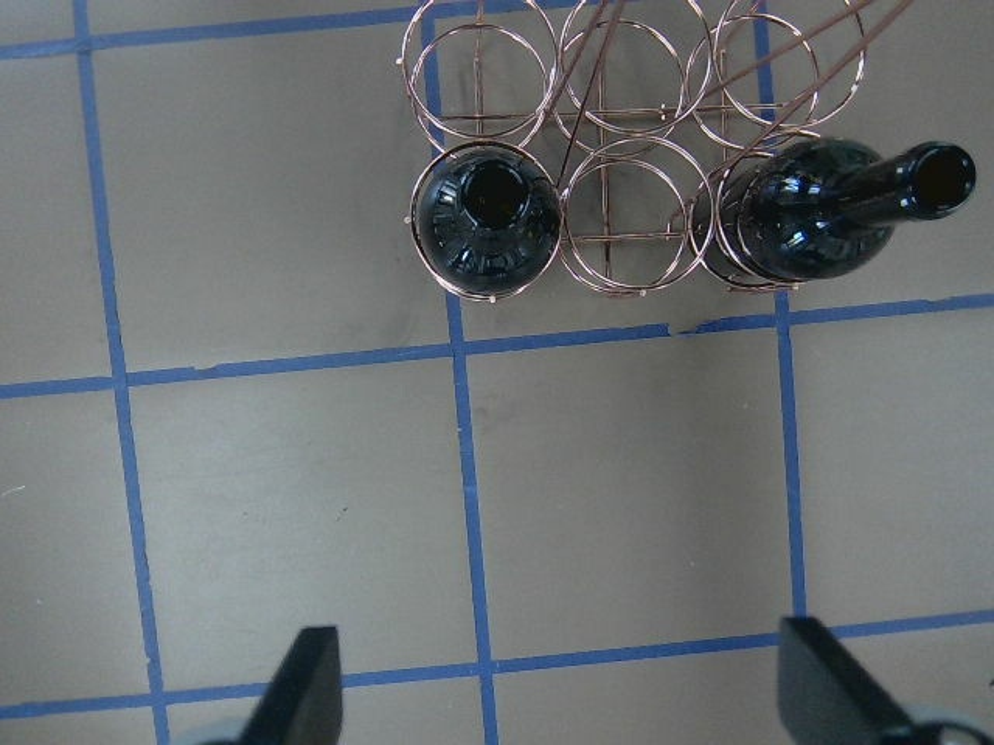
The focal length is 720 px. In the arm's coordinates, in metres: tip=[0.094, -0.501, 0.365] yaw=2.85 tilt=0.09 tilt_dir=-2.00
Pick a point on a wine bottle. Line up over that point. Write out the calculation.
Wine bottle: at (816, 210)
Spot straight below the gripper: (513, 447)
Offset right in the image ≈ 0.142 m
Offset up in the image ≈ 0.131 m
Image right, in the arm's axes = (cos(yaw), sin(yaw)) = (cos(2.85), sin(2.85)) = (-0.958, 0.287)
Image up, in the arm's axes = (-sin(yaw), cos(yaw)) = (-0.287, -0.958)
Move = offset right · image right + offset up · image up = 0.142 · (-0.958, 0.287) + 0.131 · (-0.287, -0.958) = (-0.174, -0.085) m
Target = tip + move = (0.094, -0.501) + (-0.174, -0.085) = (-0.080, -0.586) m
Length of the move = √((-0.174)² + (-0.085)²) = 0.194 m
Already lined up (within 0.02 m)? 0.194 ≥ 0.02, so no
